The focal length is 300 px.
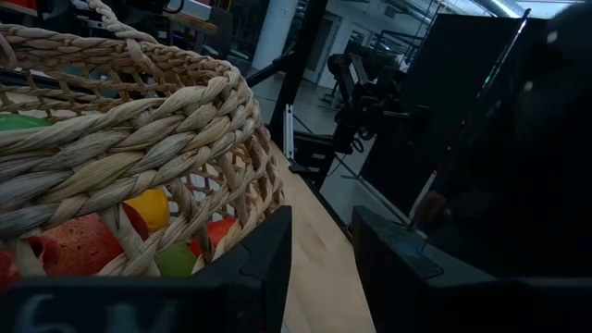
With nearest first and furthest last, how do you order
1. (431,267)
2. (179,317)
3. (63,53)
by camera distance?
(179,317)
(431,267)
(63,53)

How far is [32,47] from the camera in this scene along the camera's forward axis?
0.21 meters

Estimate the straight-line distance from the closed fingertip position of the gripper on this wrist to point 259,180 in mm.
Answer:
53

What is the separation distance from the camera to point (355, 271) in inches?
17.61

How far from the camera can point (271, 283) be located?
63mm

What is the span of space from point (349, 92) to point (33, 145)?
0.72 m

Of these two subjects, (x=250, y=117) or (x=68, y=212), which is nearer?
(x=68, y=212)

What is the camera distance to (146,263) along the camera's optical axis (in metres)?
0.09

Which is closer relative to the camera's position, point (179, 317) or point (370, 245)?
point (179, 317)

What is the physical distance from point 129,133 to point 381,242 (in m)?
0.08

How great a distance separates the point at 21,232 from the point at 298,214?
46.0 centimetres

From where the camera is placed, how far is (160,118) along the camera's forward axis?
0.321 ft

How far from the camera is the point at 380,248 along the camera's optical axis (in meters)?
0.08

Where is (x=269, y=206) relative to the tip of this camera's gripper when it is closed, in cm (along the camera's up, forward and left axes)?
(0.0, 4.8, 2.5)

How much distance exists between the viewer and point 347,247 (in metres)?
0.49

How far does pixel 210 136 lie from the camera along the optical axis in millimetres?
112

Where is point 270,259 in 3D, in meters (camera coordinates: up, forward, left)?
(-0.020, 0.065, 0.006)

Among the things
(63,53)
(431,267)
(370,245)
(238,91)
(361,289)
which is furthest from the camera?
(361,289)

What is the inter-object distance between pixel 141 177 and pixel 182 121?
0.02m

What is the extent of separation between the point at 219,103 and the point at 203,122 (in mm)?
14

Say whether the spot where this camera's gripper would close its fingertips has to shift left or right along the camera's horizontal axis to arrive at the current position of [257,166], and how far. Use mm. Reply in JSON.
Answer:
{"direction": "left", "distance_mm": 30}

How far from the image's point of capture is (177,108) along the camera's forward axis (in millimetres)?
101

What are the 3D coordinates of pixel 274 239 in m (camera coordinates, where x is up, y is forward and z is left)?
(-0.018, 0.076, 0.006)

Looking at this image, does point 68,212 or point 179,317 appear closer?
point 179,317

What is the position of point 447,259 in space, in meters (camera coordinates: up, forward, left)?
(-0.020, 0.067, -0.033)

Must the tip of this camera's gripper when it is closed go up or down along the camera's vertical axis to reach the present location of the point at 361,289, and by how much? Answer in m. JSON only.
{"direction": "down", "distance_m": 0.148}
